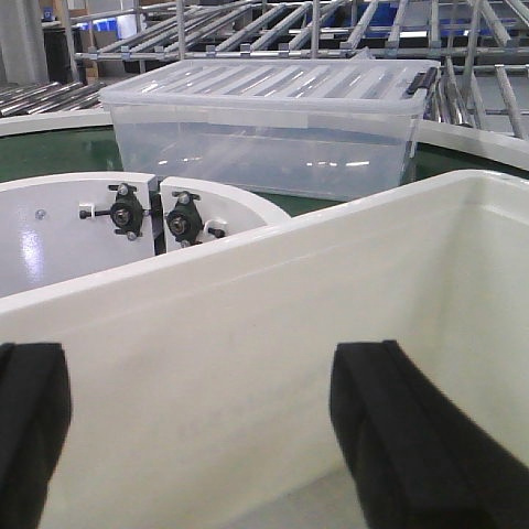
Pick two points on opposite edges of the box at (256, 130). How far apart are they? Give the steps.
Physical size: about 54.3 cm
Edge pixels: (115, 130), (413, 130)
Apparent size = 413 - 115 = 298 px
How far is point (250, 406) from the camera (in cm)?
35.5
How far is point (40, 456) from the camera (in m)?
0.100
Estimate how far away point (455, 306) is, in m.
0.409
